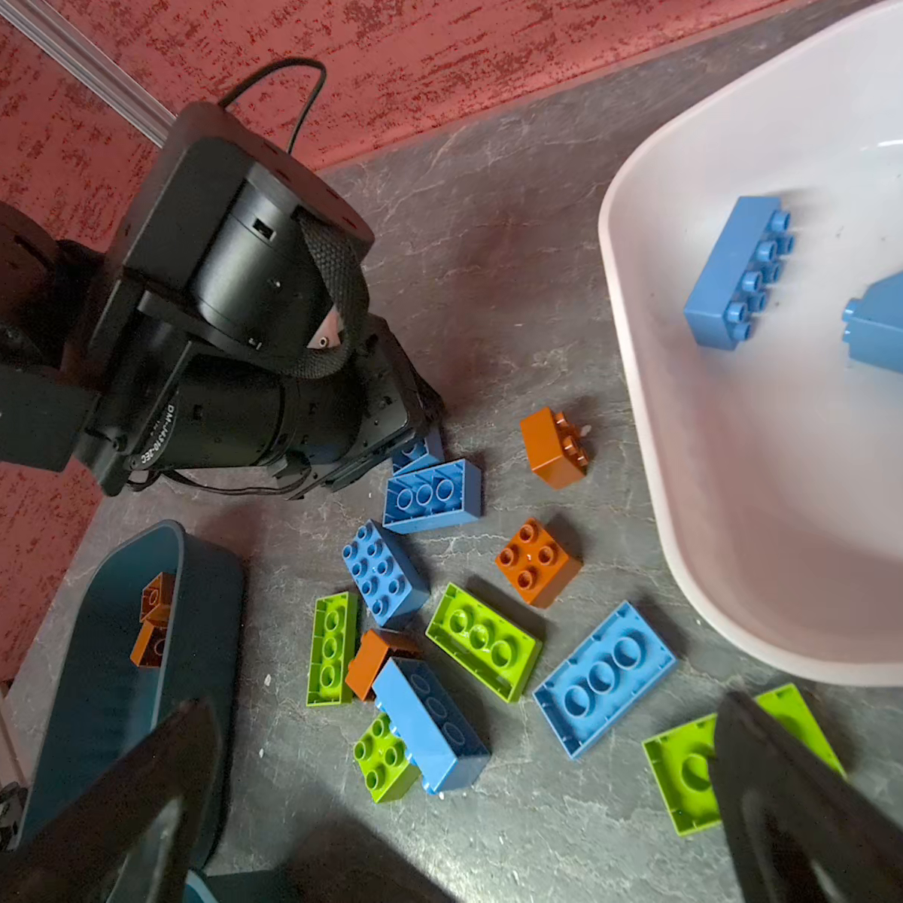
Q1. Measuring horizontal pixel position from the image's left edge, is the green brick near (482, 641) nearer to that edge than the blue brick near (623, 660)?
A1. yes

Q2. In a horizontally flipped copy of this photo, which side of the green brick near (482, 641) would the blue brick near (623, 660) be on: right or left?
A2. left

